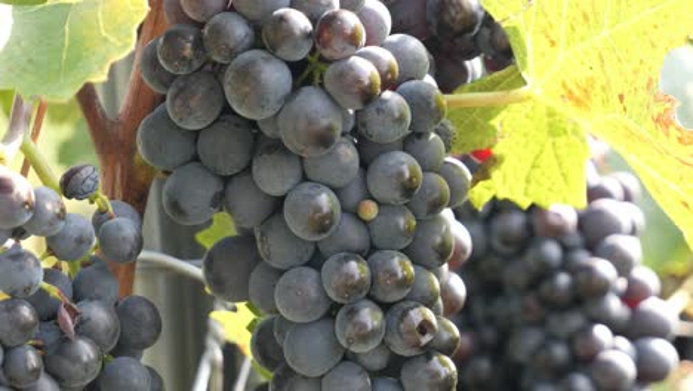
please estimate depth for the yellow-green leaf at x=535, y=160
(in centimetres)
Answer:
roughly 45.4 cm
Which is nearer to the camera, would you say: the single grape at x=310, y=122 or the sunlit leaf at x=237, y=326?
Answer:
the single grape
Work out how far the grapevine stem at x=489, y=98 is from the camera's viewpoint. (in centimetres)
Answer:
roughly 41.8 cm
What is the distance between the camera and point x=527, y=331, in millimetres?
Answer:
roughly 587 mm
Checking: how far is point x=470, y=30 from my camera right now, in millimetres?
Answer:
roughly 422 mm
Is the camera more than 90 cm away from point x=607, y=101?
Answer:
no
